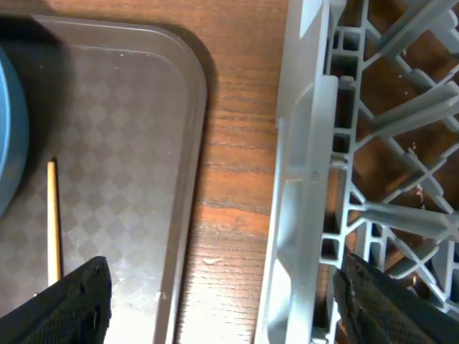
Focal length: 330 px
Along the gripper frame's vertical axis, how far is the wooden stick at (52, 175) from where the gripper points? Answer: Down 3.2 centimetres
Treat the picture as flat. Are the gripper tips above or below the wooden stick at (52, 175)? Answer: Below
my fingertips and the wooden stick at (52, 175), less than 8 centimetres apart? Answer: No
